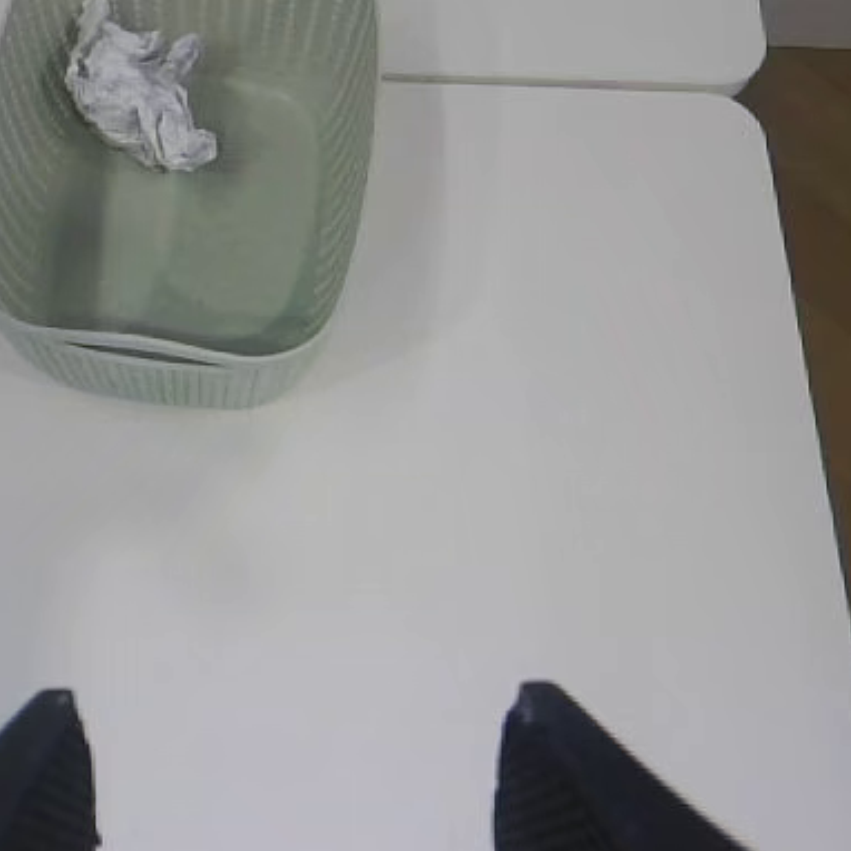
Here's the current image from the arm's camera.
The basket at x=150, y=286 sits 16.6 in from the gripper's fingertips.
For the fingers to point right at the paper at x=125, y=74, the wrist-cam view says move up.
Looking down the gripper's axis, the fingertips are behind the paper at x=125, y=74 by 16.6 in.
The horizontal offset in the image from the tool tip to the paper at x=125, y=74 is 2.5 in left.
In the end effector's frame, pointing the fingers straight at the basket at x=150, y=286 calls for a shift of 2.3 in left and 2.1 in down.
